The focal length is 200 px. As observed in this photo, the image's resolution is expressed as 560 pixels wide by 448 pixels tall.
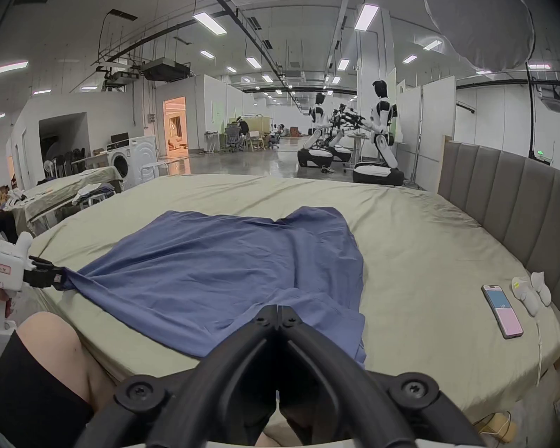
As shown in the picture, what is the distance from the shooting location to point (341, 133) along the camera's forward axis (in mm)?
4701

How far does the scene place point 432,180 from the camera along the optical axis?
7.821 ft

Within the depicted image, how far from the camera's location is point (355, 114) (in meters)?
2.131

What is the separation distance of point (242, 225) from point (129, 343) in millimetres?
428

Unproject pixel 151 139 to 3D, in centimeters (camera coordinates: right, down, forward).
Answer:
(-197.5, -129.8, 248.5)

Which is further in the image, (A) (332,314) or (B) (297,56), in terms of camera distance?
(B) (297,56)

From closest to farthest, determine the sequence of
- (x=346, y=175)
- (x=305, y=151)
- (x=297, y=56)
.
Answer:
1. (x=346, y=175)
2. (x=305, y=151)
3. (x=297, y=56)

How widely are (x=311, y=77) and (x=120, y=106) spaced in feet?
25.803

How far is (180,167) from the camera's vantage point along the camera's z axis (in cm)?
476.4

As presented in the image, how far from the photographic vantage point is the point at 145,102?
18.531ft

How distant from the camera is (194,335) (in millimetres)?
244

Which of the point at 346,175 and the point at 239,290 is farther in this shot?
the point at 346,175

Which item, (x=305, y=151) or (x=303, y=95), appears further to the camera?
(x=303, y=95)

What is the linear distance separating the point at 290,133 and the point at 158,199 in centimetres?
766.8

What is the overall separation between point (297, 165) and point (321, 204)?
3.848 meters

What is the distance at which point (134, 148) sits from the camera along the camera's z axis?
7.140 ft

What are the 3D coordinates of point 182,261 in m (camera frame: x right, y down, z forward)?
(-0.223, 0.085, 0.416)

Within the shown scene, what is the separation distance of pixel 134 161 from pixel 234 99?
6.823 metres

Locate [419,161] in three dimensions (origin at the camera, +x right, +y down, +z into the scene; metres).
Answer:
(2.384, -1.062, 2.791)

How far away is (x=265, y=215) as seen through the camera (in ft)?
2.144

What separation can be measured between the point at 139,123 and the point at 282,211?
8.432 metres

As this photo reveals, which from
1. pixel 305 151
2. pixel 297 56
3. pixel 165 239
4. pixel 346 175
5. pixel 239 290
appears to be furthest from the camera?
pixel 297 56

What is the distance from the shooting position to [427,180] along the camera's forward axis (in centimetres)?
255.0
